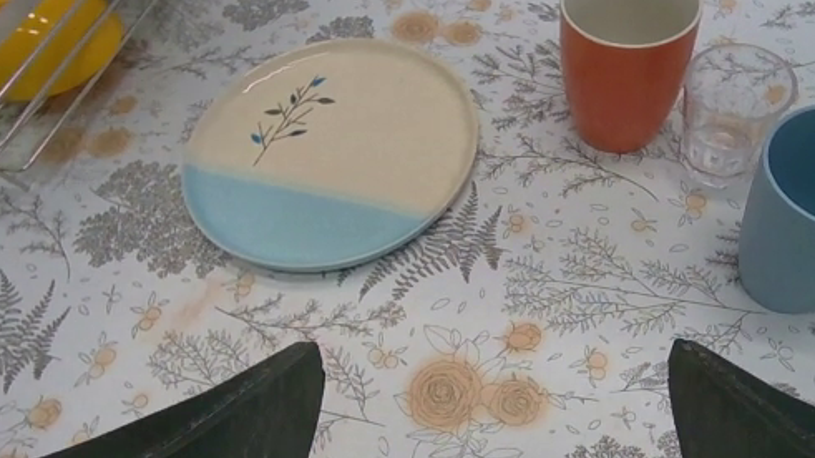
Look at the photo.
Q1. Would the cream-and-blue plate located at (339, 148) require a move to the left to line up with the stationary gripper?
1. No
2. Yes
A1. 1.

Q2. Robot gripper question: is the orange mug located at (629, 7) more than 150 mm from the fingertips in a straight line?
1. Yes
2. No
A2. 1.

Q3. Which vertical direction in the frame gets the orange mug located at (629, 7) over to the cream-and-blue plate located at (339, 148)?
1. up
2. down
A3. 2.

